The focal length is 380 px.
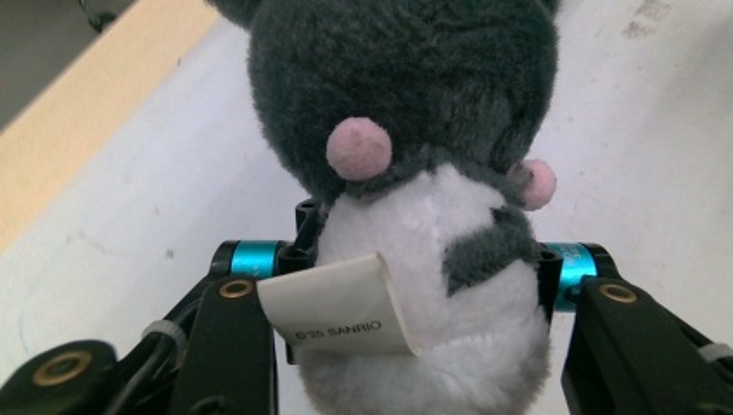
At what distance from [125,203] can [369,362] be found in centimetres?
25.9

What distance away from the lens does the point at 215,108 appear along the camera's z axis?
0.920ft

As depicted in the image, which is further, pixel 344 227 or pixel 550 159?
pixel 550 159

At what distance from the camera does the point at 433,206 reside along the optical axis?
5.8 centimetres

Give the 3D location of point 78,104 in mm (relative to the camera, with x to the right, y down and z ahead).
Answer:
(-227, -81, 293)

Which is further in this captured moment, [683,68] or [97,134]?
[683,68]

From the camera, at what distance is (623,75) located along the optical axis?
301 mm

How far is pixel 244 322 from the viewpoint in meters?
0.064

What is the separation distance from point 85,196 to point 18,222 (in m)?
0.048

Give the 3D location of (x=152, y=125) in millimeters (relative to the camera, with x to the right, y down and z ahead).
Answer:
(-157, -61, 275)

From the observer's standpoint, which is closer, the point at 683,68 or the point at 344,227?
the point at 344,227

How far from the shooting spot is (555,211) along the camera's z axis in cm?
26.9

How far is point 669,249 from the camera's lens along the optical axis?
0.266 metres

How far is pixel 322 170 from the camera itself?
0.209 ft

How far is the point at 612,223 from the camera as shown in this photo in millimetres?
269

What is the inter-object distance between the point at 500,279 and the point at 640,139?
0.992 ft

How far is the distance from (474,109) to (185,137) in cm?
26.5

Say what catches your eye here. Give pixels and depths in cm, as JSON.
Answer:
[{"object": "curled white tag", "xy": [346, 306], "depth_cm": 5.9}]
